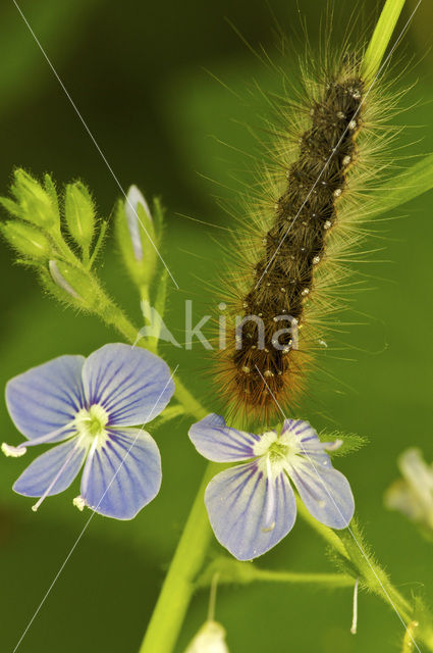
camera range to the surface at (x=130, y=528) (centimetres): 9.3
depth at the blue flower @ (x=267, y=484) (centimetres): 7.2
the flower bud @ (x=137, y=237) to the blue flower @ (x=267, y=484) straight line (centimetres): 1.9
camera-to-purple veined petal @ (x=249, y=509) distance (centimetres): 7.2
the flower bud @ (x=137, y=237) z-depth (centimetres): 7.1
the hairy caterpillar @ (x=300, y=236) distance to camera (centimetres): 7.3
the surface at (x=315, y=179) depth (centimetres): 7.3
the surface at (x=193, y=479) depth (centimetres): 8.9
